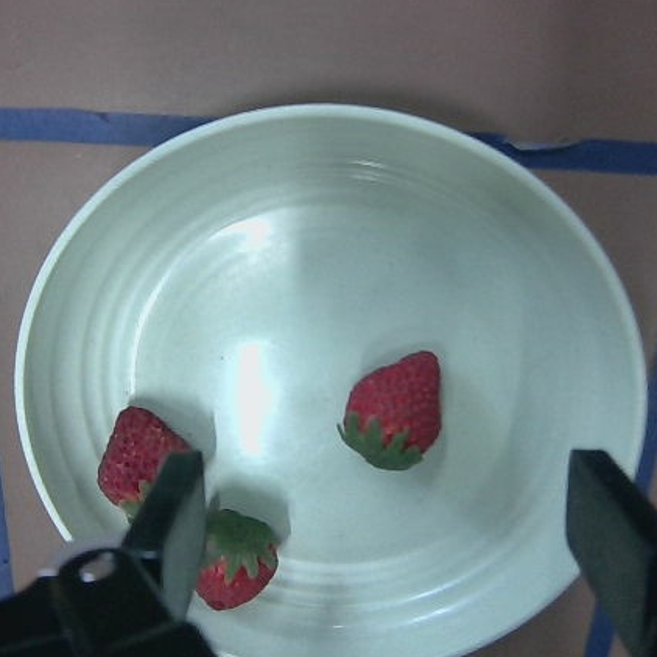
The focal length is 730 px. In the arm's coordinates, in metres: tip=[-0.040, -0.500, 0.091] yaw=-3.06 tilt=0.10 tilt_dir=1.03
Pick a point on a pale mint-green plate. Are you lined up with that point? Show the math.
Pale mint-green plate: at (284, 251)
Where the gripper would land: (387, 376)
Error right in the image ~ -0.032 m
Error up in the image ~ 0.037 m
Image right, in the arm's axes = (cos(yaw), sin(yaw)) = (cos(-3.06), sin(-3.06)) = (-0.997, -0.082)
Image up, in the arm's axes = (-sin(yaw), cos(yaw)) = (0.082, -0.997)
Move = error right * image right + error up * image up = -0.032 * (-0.997, -0.082) + 0.037 * (0.082, -0.997) = (0.035, -0.034) m
Target = tip + move = (-0.040, -0.500) + (0.035, -0.034) = (-0.005, -0.534) m
Distance to move = sqrt(0.035**2 + (-0.034)**2) = 0.049 m
Lined up (within 0.02 m)? 0.049 >= 0.02, so no
